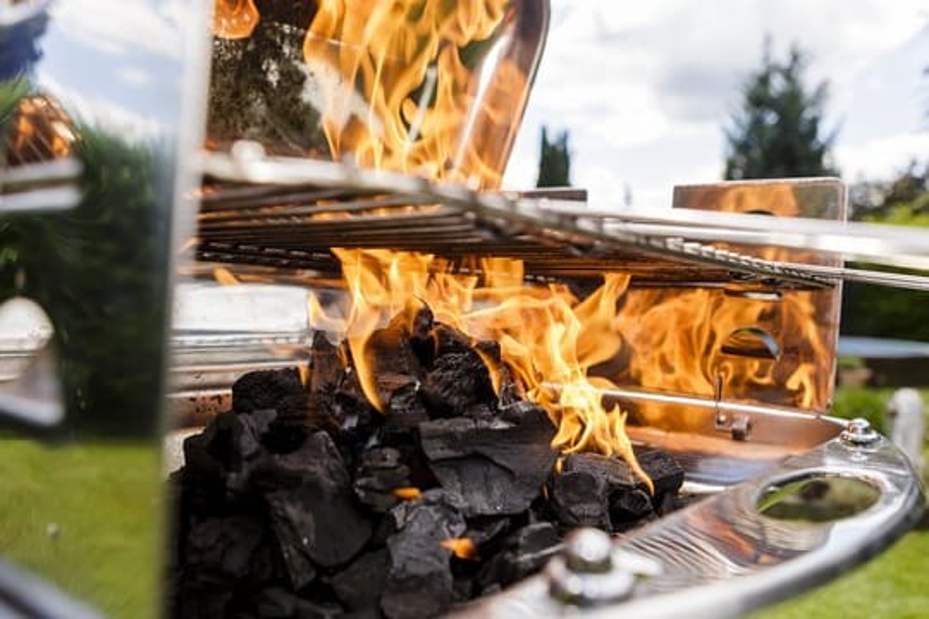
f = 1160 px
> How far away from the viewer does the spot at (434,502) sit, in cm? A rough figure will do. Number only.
56
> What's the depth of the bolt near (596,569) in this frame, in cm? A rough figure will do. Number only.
40
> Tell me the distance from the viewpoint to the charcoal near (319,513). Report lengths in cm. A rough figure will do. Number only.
55
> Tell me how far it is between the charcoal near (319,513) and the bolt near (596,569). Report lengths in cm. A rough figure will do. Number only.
18
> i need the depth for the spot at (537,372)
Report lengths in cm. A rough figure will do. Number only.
78
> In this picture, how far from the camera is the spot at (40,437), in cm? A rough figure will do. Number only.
46
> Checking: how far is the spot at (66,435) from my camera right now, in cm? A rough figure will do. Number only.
44
